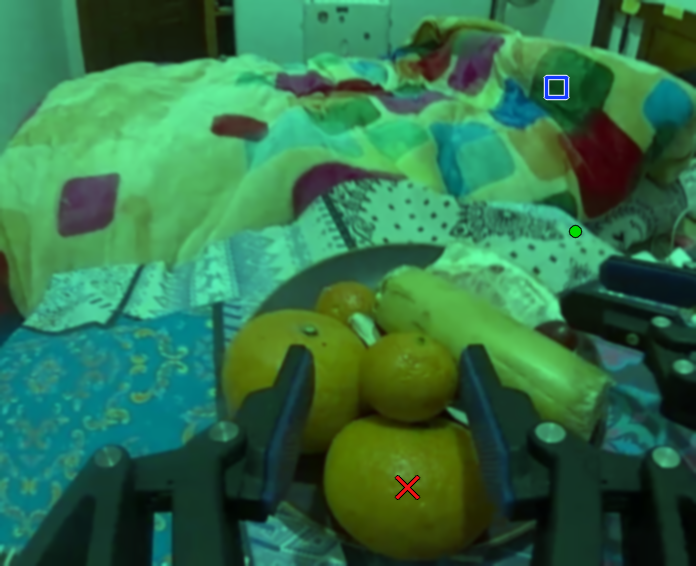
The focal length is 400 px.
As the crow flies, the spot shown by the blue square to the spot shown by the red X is 70 cm.
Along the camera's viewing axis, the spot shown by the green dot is 31 cm out.
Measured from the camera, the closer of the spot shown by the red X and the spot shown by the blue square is the spot shown by the red X.
